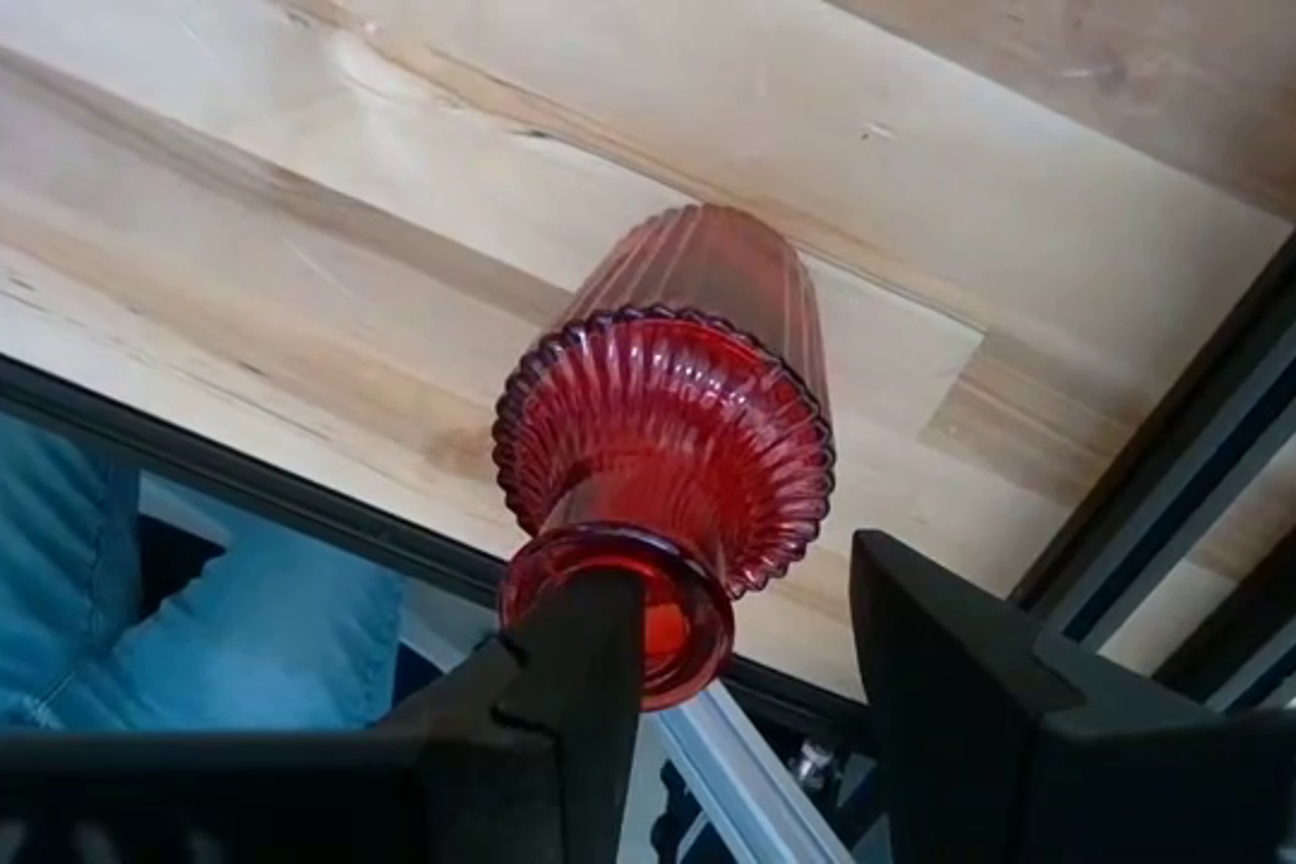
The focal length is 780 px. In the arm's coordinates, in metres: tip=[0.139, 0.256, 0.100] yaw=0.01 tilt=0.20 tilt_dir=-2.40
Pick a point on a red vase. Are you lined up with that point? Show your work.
Red vase: at (663, 428)
Going straight down, the gripper lands at: (754, 521)
Gap right in the picture: about -0.015 m
Gap up in the picture: about 0.010 m
Picture right, in the arm's axes = (cos(yaw), sin(yaw)) = (cos(0.01), sin(0.01)) = (1.000, 0.010)
Picture up, in the arm's axes = (-sin(yaw), cos(yaw)) = (-0.010, 1.000)
Move = gap right * picture right + gap up * picture up = -0.015 * (1.000, 0.010) + 0.010 * (-0.010, 1.000) = (-0.015, 0.010) m
New position = tip + move = (0.139, 0.256) + (-0.015, 0.010) = (0.124, 0.266) m
Distance to move = sqrt((-0.015)^2 + 0.010^2) = 0.018 m
Lined up (within 0.02 m)? 0.018 < 0.02, so yes
